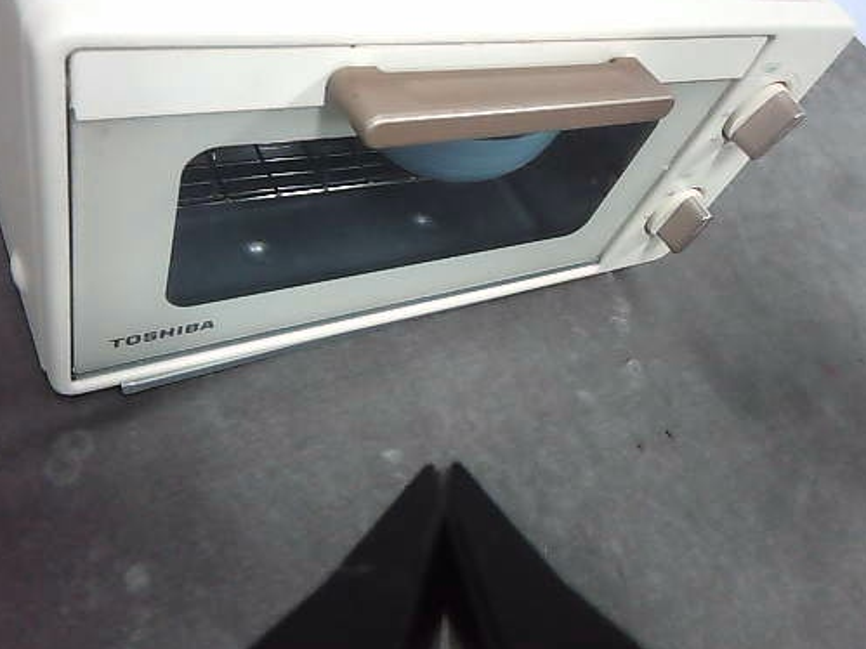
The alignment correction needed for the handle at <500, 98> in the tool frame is 2 cm to the right and 4 cm up.
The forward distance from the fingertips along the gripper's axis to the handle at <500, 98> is 16 cm.
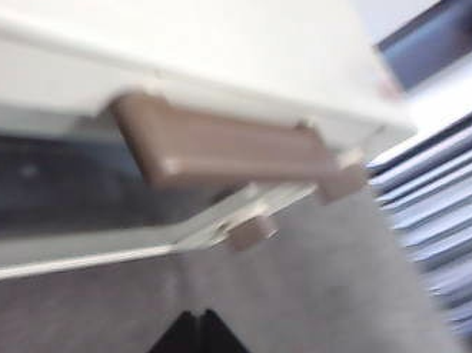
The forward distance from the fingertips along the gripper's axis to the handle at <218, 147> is 9 cm.
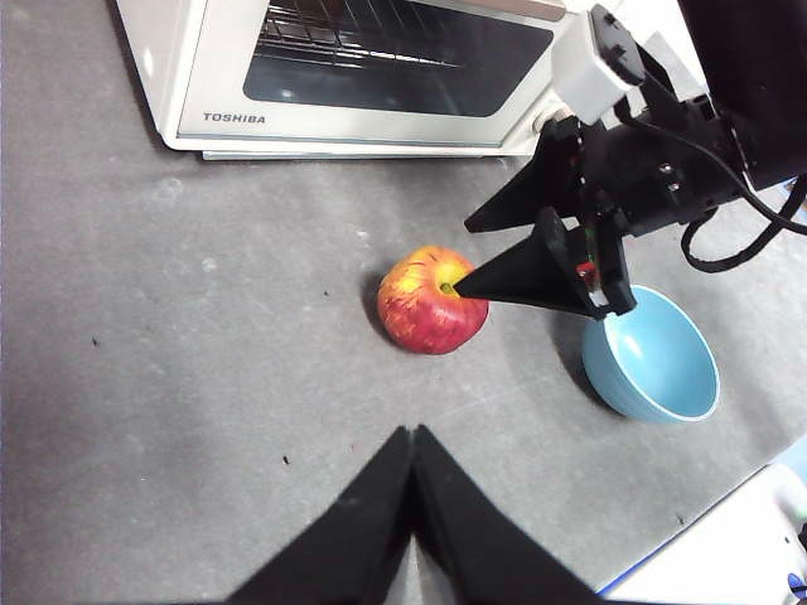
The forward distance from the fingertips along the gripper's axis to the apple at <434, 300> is 25 cm.
